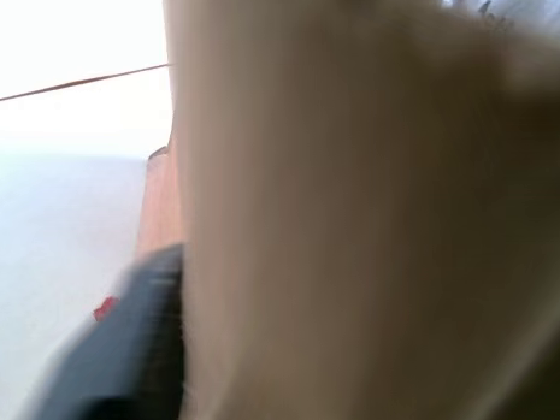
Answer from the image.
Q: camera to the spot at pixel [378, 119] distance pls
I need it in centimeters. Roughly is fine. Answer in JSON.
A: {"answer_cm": 7}
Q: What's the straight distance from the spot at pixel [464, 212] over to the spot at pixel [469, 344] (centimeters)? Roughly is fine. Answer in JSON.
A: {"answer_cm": 2}
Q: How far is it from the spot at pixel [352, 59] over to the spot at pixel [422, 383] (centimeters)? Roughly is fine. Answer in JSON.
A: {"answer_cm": 5}
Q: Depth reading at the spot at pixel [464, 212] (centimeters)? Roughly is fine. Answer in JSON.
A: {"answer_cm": 7}
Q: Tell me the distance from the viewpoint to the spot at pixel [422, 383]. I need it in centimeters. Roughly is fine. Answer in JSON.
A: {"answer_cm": 6}
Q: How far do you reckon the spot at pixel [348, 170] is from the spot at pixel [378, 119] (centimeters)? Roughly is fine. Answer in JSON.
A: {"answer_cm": 1}
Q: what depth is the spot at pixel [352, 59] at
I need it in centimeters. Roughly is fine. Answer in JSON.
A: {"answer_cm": 7}
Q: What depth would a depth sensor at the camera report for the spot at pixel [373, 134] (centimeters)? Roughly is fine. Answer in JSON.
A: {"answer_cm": 7}
